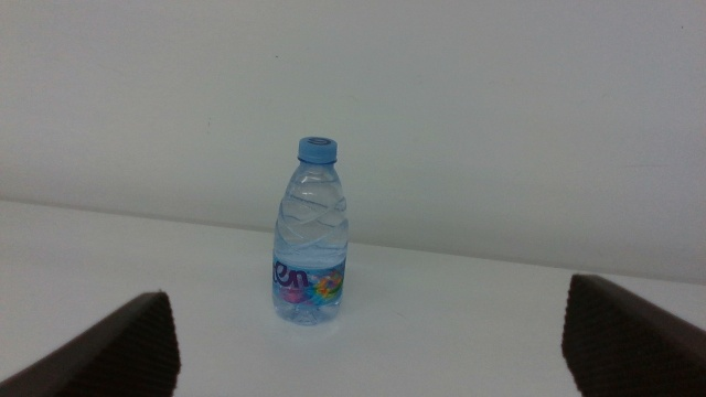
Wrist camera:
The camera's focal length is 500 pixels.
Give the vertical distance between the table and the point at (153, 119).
Its height is 0.110 m.
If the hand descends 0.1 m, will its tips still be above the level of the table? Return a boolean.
true
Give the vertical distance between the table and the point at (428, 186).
It's 0.068 m up.
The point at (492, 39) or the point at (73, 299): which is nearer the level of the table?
The point at (73, 299) is lower.
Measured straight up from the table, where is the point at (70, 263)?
Its height is 0.000 m.
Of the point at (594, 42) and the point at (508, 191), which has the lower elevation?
The point at (508, 191) is lower.
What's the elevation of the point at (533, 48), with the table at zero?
It's 0.247 m up.
